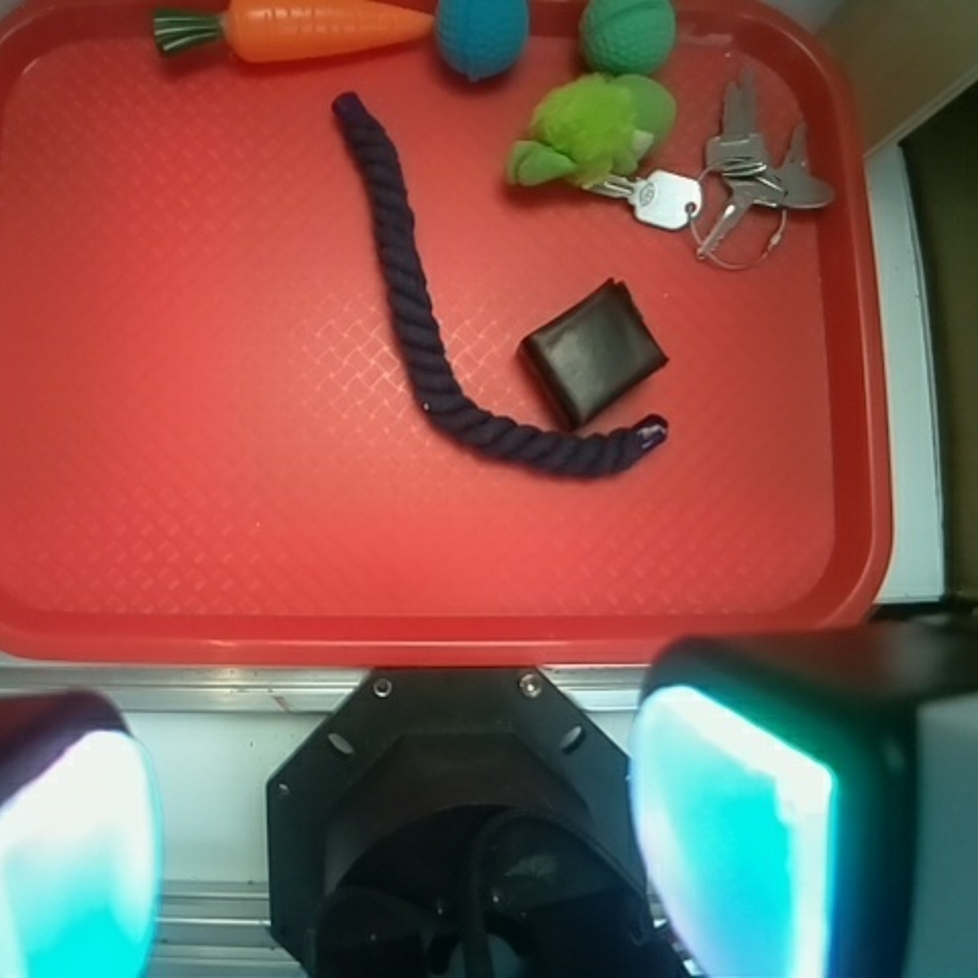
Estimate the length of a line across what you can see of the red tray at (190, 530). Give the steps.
Actual span ≈ 27.6 cm
Edges: (406, 47), (406, 663)
Apparent span = 663 - 47 = 616 px
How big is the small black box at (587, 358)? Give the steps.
Actual span ≈ 4.9 cm
Edges: (546, 387), (643, 320)
Apparent span = √((643 - 546)² + (387 - 320)²) = 118 px
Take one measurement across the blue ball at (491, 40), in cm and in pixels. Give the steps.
Actual span ≈ 3.8 cm
Edges: (439, 40), (526, 40)
Apparent span = 526 - 439 = 87 px
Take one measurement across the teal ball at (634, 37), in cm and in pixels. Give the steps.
Actual span ≈ 4.0 cm
Edges: (581, 37), (675, 37)
Apparent span = 675 - 581 = 94 px
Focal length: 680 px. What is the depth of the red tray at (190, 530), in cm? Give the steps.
Distance = focal length × actual span / apparent span = 680 × 27.6 / 616 = 30.5 cm
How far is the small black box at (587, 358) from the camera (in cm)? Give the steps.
Distance = focal length × actual span / apparent span = 680 × 4.9 / 118 = 28.2 cm
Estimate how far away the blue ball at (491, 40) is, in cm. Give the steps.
Distance = focal length × actual span / apparent span = 680 × 3.8 / 87 = 29.7 cm
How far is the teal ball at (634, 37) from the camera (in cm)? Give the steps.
Distance = focal length × actual span / apparent span = 680 × 4.0 / 94 = 28.9 cm
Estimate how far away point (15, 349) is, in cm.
29.0
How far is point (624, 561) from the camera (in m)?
0.289
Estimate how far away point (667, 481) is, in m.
0.291
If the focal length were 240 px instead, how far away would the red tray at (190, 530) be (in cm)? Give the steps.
Distance = focal length × actual span / apparent span = 240 × 27.6 / 616 = 10.8 cm
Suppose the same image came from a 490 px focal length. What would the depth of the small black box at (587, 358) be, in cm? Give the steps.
Distance = focal length × actual span / apparent span = 490 × 4.9 / 118 = 20.3 cm
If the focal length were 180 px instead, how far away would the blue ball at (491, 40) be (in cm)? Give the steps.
Distance = focal length × actual span / apparent span = 180 × 3.8 / 87 = 7.9 cm
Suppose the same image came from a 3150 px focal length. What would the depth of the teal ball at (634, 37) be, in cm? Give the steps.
Distance = focal length × actual span / apparent span = 3150 × 4.0 / 94 = 134.0 cm
